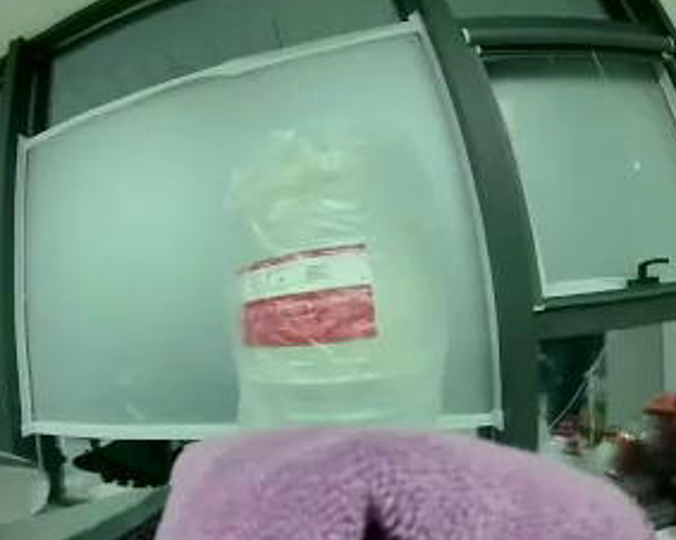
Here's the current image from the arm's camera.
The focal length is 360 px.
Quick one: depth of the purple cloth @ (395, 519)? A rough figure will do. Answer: around 71 millimeters
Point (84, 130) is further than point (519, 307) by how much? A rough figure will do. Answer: around 177 millimeters
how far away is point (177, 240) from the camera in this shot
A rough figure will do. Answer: around 1055 millimeters
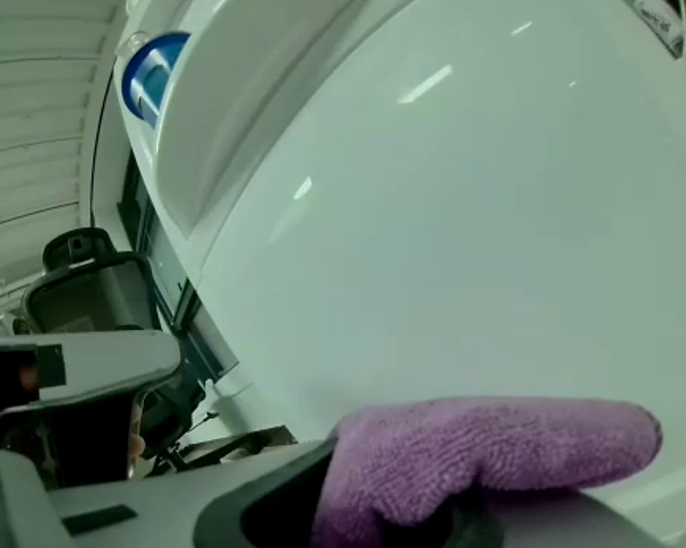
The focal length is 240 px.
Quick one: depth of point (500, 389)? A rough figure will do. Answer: around 75 millimeters
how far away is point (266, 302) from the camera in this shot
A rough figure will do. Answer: around 133 millimeters
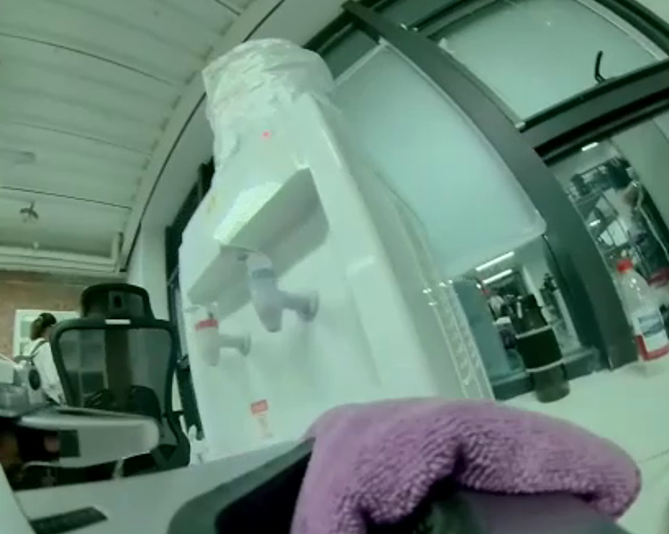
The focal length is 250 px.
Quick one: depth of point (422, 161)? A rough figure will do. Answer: around 882 millimeters
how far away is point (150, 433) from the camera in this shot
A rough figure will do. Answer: around 135 millimeters
